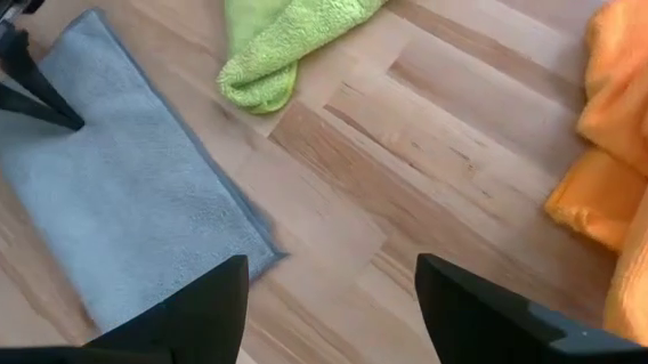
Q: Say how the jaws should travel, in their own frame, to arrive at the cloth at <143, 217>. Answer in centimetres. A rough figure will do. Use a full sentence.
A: Measured from the fingertips in the gripper frame, the cloth at <143, 217> lies 14cm left, 6cm down and 18cm forward.
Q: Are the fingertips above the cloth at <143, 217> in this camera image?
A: No.
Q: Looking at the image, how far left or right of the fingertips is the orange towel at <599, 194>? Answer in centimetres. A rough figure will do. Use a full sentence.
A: With respect to the gripper tips, the lateral displacement of the orange towel at <599, 194> is 17cm right.
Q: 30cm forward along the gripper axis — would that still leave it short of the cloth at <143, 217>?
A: no
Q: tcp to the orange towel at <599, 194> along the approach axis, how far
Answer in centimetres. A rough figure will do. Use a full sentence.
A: The remaining forward travel before the fingers are even with the orange towel at <599, 194> is 12cm.
